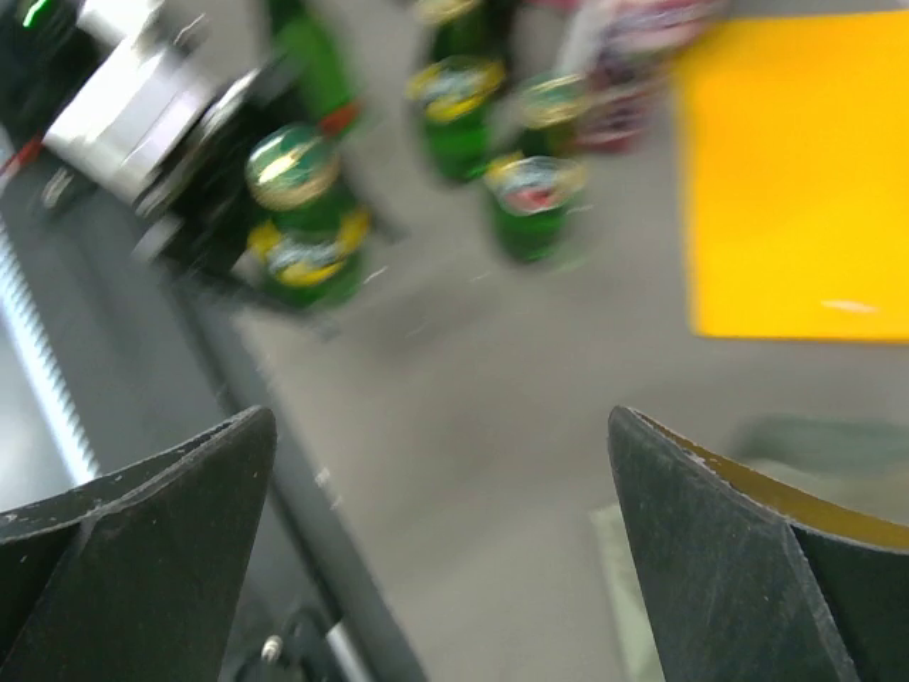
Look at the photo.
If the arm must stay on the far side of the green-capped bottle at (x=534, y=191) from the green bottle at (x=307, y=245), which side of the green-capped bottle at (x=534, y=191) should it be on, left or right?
right
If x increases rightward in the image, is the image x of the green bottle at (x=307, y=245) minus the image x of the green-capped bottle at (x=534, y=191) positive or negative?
negative
